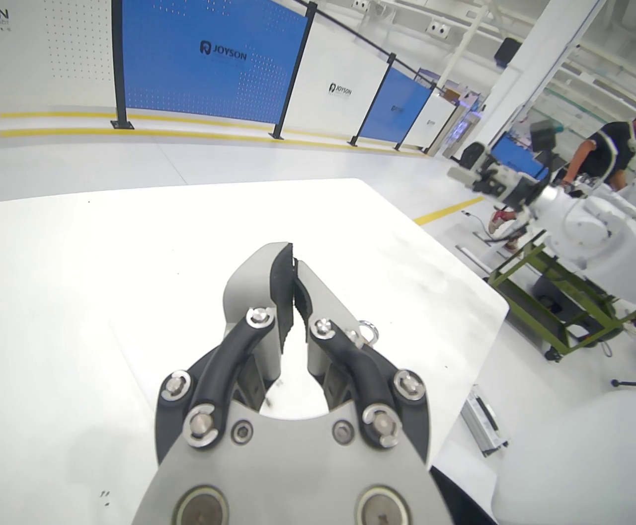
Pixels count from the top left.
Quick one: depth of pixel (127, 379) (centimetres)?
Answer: The depth is 23.8 cm.
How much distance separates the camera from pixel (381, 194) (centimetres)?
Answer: 255.3 cm or so.
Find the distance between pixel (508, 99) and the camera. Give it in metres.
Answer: About 3.715 m from the camera.
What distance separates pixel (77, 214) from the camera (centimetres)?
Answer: Roughly 33.9 cm.
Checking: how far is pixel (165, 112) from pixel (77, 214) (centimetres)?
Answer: Approximately 198.7 cm.
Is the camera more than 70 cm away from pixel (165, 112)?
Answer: Yes.
